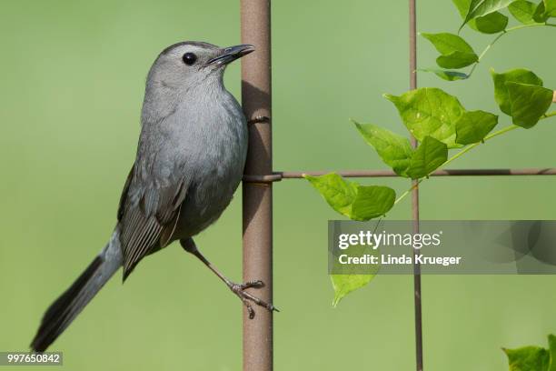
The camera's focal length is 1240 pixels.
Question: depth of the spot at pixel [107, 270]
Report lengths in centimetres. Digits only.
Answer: 77.9

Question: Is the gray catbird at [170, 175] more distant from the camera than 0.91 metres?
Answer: no

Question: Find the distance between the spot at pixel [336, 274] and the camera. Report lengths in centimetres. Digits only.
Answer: 52.4

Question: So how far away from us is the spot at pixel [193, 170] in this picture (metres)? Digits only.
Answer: 0.686

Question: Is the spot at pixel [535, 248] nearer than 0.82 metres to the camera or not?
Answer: yes

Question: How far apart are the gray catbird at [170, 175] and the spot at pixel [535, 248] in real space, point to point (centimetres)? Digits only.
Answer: 22.4

